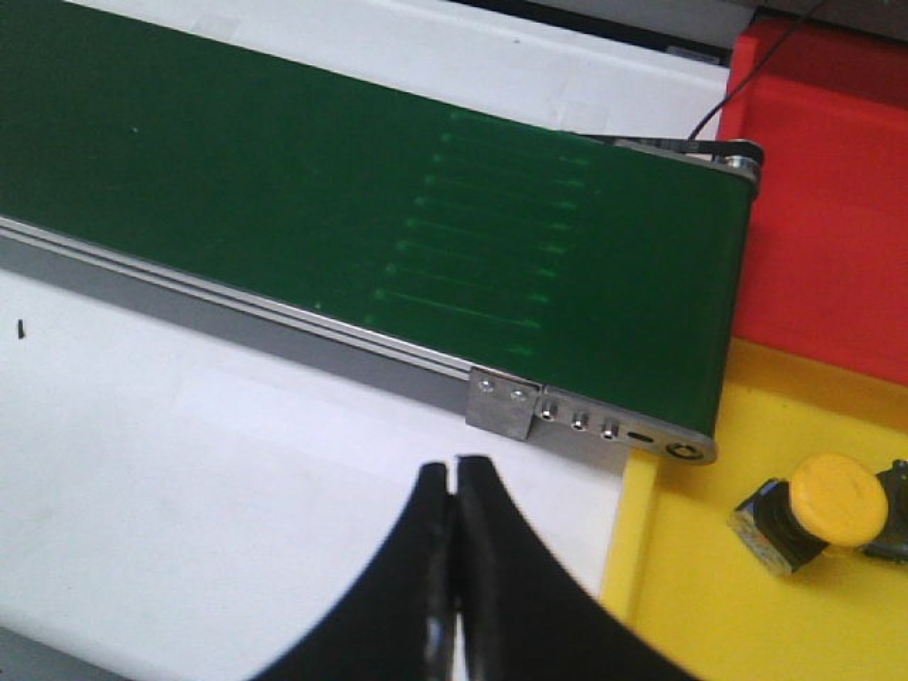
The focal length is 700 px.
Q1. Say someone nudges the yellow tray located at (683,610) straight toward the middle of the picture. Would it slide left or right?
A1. left

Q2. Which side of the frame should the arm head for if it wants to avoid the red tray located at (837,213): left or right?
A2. left

